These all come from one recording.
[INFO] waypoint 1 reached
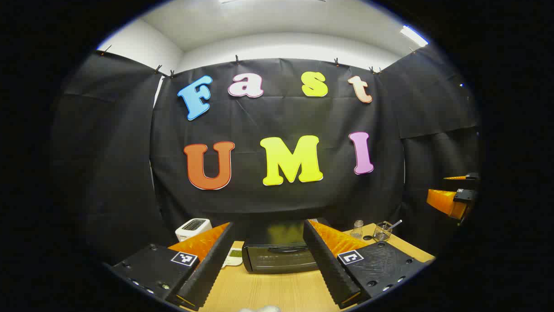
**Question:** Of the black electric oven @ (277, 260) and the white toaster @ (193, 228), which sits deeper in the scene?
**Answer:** the white toaster

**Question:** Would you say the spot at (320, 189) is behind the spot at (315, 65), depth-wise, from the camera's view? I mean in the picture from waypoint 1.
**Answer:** nope

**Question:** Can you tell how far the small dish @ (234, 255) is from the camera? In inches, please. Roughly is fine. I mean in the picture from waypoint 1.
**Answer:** about 19 in

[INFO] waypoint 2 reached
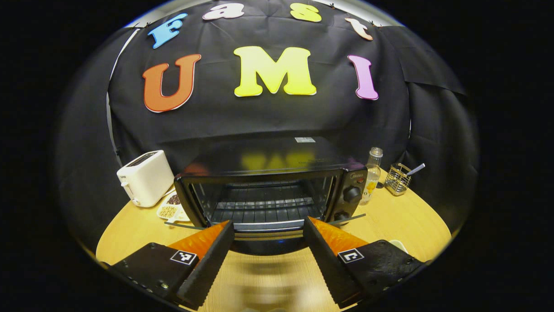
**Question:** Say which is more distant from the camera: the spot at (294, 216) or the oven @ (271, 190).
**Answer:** the oven @ (271, 190)

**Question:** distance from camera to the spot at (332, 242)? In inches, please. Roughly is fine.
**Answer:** about 4 in

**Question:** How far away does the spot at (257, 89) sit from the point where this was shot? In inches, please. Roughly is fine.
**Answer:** about 19 in

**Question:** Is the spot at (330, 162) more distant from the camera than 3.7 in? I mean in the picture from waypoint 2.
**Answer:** yep

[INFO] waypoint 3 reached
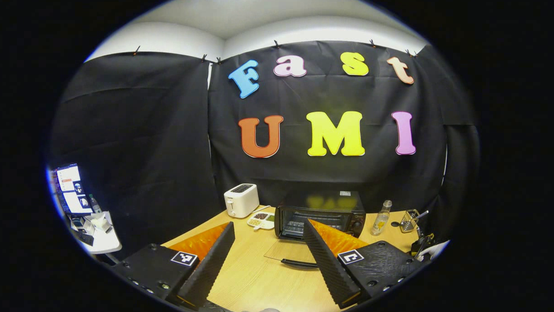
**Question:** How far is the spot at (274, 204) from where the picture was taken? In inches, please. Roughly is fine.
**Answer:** about 35 in

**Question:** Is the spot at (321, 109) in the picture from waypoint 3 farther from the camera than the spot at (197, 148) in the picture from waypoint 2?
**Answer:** yep

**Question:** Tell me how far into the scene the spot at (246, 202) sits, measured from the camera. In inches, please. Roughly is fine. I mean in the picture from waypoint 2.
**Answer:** about 13 in

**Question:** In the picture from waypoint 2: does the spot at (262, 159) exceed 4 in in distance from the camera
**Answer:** yep

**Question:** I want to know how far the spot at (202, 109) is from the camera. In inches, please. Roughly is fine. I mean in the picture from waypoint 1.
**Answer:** about 30 in

